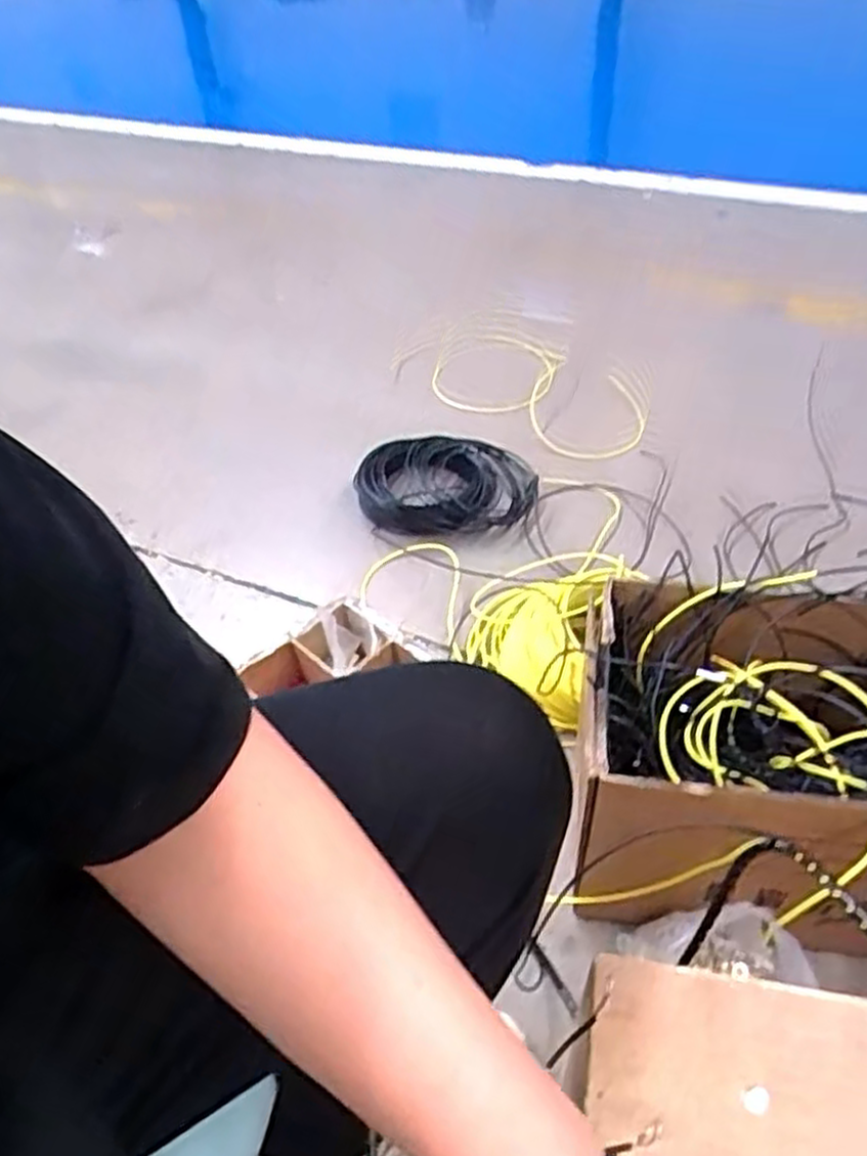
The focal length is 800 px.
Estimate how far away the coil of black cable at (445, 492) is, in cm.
117.1
